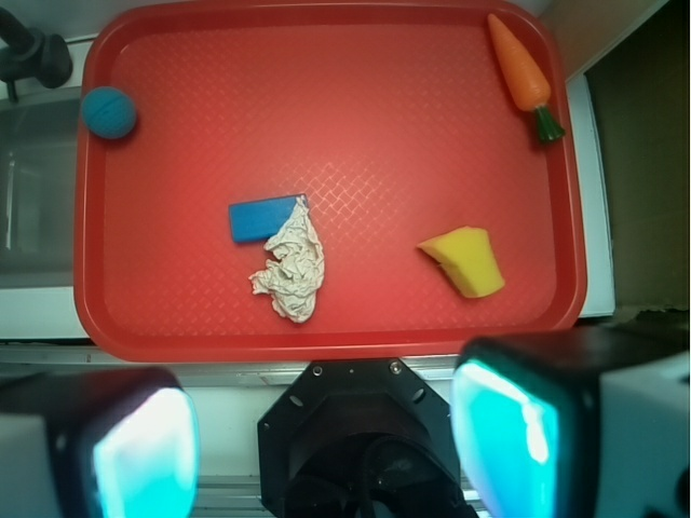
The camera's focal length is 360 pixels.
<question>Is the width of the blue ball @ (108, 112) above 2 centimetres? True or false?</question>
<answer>True.</answer>
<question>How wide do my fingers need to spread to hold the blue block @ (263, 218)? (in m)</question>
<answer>0.030 metres.</answer>
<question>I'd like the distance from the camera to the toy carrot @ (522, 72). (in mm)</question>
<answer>279 millimetres.</answer>
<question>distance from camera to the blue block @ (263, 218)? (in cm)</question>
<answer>27.2 centimetres.</answer>
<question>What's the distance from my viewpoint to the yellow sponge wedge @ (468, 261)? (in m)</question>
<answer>0.268 metres.</answer>
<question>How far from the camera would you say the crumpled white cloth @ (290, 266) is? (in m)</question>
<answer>0.259 metres.</answer>
